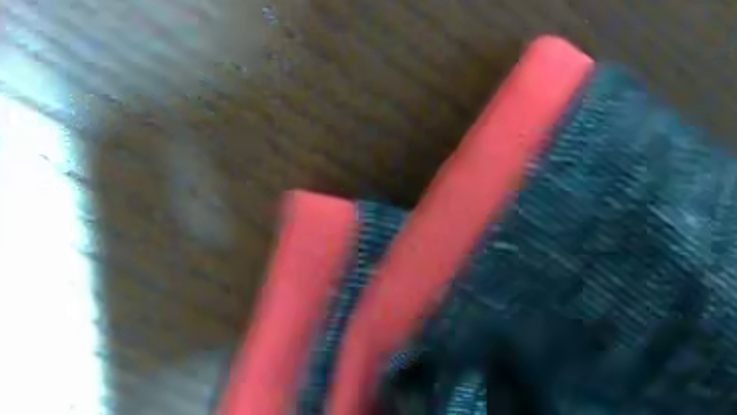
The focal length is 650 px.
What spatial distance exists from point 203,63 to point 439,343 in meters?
0.049

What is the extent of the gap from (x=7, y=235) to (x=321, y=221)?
0.040 meters

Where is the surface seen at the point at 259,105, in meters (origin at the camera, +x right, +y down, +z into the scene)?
(-0.015, -0.014, 0.092)

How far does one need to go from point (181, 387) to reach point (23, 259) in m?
0.028

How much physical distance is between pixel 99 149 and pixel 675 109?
0.088 meters

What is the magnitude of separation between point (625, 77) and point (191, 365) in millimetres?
78

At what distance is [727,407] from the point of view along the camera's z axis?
0.336 feet

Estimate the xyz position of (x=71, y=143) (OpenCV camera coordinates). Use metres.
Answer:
(-0.038, -0.008, 0.089)

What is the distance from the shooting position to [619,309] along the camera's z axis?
9.3 cm

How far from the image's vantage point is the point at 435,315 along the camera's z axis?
89mm

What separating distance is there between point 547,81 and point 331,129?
0.032 m

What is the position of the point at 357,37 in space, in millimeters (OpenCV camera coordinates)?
(-1, -24, 91)

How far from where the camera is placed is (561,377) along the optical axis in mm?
97

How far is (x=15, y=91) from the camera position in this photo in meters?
0.087

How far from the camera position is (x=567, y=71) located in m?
0.090

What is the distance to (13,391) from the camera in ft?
0.319

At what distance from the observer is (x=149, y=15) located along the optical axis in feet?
0.284

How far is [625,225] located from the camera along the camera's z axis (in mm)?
90
